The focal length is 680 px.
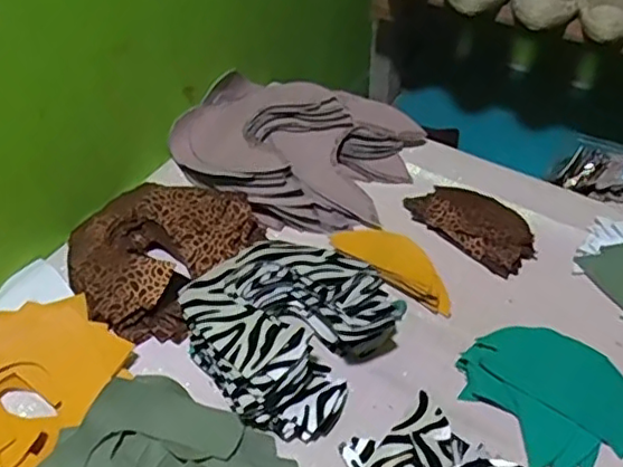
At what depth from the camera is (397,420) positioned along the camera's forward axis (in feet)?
1.841

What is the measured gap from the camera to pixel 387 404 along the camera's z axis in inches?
22.99

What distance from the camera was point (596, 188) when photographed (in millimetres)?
873

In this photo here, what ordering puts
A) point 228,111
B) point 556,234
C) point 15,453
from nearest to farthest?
1. point 15,453
2. point 556,234
3. point 228,111

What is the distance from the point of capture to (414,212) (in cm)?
73.7

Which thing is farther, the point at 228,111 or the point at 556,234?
the point at 228,111

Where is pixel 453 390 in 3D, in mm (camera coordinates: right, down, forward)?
(124, 137, 590)

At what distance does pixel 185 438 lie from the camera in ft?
1.775

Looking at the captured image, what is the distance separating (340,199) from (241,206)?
114 mm

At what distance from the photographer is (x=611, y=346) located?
0.618m

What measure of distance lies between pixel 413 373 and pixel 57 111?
42.0cm

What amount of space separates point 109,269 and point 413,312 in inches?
11.74

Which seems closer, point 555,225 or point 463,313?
point 463,313

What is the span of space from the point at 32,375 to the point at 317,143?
15.11 inches

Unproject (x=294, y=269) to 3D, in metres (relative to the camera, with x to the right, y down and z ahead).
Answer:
(-0.016, 0.034, 0.631)

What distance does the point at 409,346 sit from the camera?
0.627 m

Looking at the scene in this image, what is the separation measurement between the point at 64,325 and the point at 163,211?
16.3cm

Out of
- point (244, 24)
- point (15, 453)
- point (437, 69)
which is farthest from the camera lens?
point (437, 69)

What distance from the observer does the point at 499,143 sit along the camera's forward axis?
101.3 cm

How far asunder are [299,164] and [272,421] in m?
0.312

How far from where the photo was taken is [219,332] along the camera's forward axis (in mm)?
581

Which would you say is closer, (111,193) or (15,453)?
(15,453)

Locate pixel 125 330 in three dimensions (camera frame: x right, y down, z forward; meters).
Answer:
(-0.175, 0.091, 0.636)
